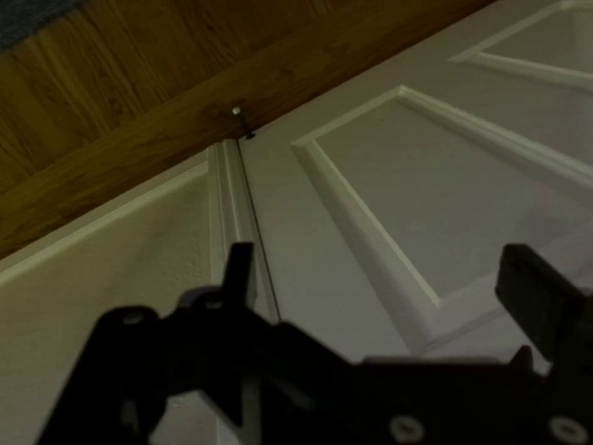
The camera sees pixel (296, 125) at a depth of one hundred one centimetres.
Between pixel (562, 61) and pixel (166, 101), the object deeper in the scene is pixel (166, 101).
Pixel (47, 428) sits eight centimetres from the camera.
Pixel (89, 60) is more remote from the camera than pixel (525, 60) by twenty-five centimetres.
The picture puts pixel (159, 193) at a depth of one hundred three centimetres.
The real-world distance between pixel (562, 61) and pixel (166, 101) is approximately eighty centimetres.
